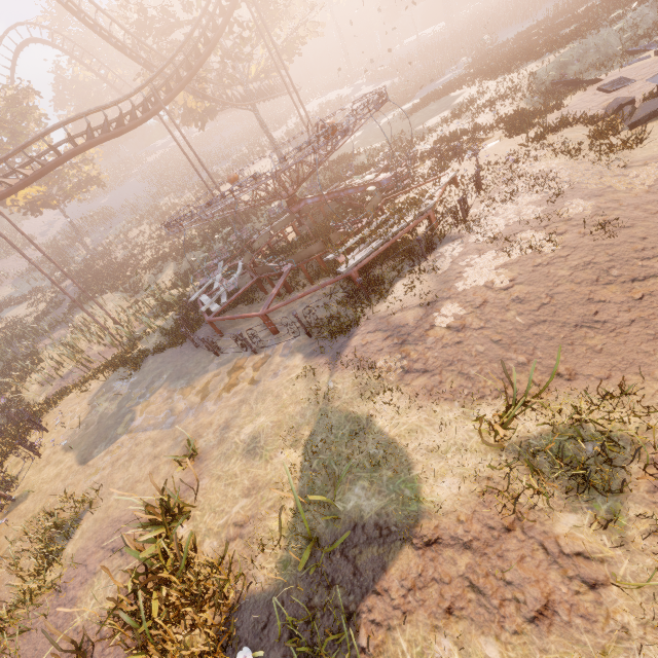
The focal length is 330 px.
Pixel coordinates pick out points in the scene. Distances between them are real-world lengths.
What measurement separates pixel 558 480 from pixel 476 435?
116 cm

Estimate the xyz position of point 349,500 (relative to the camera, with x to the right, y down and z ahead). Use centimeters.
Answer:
(31, 264, 507)

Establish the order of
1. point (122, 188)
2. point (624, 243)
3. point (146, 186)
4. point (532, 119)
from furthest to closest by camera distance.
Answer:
point (122, 188), point (146, 186), point (532, 119), point (624, 243)

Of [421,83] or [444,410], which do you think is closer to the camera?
[444,410]

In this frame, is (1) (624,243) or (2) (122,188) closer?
(1) (624,243)

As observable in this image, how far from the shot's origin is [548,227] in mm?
7730

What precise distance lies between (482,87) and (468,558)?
2577 centimetres

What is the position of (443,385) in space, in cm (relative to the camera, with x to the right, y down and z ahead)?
(207, 101, 595)

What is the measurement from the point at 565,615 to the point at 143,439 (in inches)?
391

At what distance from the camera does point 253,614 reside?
14.8 feet

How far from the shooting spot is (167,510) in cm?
662

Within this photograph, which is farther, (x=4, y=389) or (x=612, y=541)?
(x=4, y=389)

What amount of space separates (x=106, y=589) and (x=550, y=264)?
10581 mm

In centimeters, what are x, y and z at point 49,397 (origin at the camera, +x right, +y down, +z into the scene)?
(-1494, 366, 1761)

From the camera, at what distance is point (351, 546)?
15.0 ft

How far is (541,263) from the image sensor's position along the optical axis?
691 cm

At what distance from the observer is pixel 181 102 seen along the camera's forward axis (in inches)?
1074

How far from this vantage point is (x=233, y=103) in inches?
1124

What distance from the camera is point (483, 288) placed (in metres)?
7.19

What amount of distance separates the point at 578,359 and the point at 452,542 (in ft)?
11.5

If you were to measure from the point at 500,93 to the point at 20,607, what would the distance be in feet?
87.0

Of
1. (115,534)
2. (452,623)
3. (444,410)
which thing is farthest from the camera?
(115,534)

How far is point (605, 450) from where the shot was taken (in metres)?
3.90
